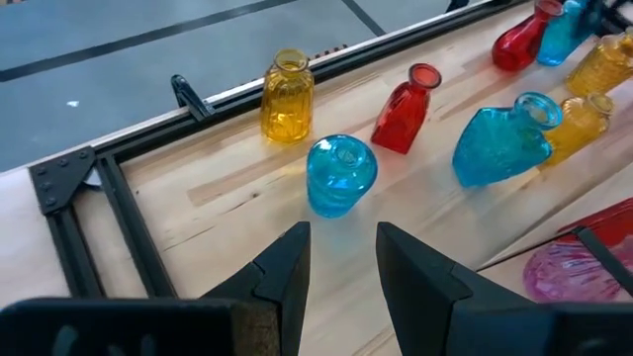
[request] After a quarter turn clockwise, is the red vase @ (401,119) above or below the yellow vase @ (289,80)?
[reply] below
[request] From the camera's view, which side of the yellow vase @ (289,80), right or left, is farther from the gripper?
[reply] left
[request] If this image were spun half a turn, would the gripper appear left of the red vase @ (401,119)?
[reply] no
